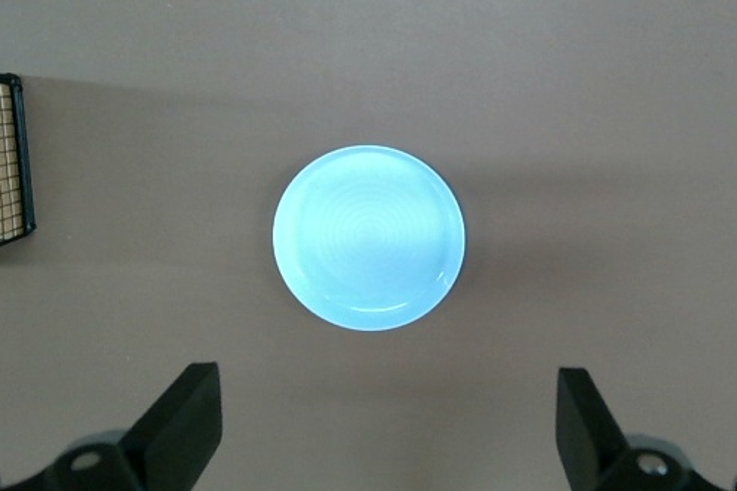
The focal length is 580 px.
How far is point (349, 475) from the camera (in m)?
0.613
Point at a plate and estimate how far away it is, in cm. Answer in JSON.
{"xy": [367, 221], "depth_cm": 56.6}
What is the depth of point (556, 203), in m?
0.563
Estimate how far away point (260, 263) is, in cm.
57.7
